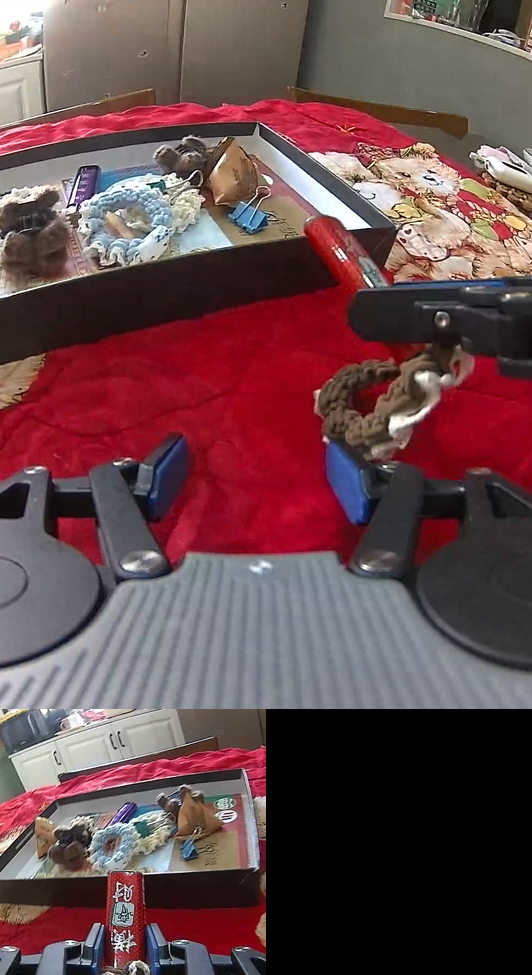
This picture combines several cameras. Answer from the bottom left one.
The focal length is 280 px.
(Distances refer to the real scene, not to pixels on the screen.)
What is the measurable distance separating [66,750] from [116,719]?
0.44m

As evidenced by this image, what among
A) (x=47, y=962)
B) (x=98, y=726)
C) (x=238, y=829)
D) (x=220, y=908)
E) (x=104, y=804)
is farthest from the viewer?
(x=98, y=726)

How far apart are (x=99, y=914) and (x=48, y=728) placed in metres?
1.91

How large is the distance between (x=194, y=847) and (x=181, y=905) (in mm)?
69

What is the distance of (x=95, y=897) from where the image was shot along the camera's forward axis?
0.26 meters

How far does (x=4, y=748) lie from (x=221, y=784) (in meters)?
2.18

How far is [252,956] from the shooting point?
0.259 feet

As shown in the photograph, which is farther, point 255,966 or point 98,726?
point 98,726

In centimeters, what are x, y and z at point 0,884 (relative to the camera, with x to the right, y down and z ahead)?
(-15.5, 4.7, 30.1)

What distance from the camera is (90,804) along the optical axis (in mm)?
458

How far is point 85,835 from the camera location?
0.35 meters

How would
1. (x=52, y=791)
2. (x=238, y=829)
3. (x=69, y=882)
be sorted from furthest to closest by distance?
1. (x=52, y=791)
2. (x=238, y=829)
3. (x=69, y=882)

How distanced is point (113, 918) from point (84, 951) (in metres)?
0.04

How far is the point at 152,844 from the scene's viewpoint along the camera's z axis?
12.11 inches

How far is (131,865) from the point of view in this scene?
1.007 feet

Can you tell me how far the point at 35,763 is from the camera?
199.4 cm

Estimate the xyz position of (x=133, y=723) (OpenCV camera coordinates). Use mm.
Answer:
(2, -751, 1675)

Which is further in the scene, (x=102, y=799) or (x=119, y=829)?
(x=102, y=799)

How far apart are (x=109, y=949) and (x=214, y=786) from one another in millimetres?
313

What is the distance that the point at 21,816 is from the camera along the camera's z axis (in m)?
0.58

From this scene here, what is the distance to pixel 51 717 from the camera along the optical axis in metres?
1.88

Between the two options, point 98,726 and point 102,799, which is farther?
point 98,726

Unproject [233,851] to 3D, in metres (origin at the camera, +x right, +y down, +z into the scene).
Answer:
(0.101, 0.009, 0.271)
